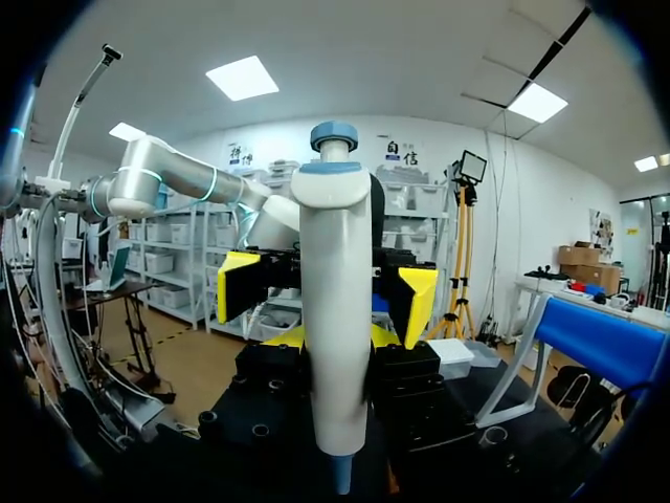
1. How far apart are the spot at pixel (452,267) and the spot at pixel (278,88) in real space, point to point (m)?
about 2.42 meters
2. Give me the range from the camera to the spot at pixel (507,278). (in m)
about 2.12 meters
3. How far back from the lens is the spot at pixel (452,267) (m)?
about 1.71 meters
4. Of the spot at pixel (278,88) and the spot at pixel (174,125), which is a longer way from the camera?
the spot at pixel (174,125)
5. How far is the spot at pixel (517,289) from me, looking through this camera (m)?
about 1.96 meters
